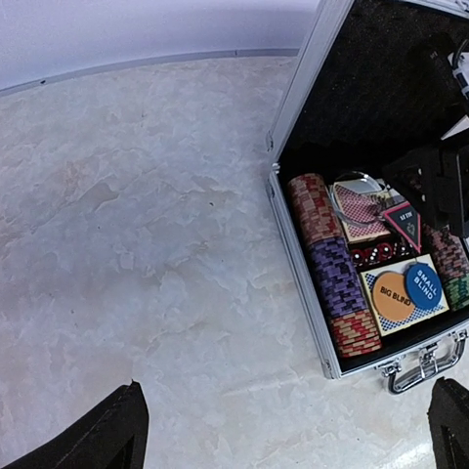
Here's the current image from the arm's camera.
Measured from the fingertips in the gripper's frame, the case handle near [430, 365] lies 15.3cm right, 17.5cm down and 16.4cm forward.
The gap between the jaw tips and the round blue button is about 27.5cm.
